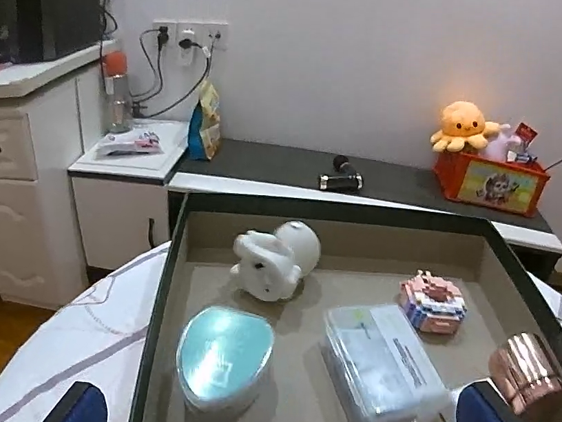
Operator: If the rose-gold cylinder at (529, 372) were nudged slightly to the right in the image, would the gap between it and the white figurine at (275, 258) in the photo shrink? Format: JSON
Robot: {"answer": "no"}
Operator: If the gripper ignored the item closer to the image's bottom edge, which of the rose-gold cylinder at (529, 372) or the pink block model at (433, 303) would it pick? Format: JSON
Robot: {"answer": "the pink block model"}
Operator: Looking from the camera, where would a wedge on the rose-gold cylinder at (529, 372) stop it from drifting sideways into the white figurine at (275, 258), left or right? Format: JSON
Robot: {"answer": "left"}
